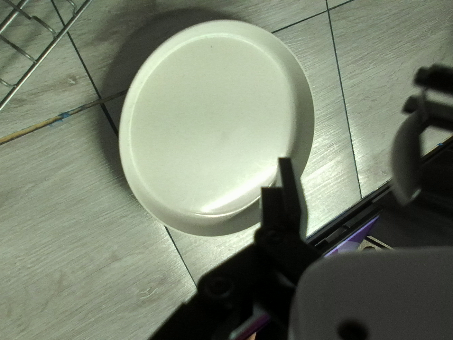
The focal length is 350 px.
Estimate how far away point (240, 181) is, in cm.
45.4
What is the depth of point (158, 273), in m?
0.43
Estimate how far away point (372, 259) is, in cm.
7.9
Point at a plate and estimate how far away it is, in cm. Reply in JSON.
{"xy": [218, 114], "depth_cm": 41.2}
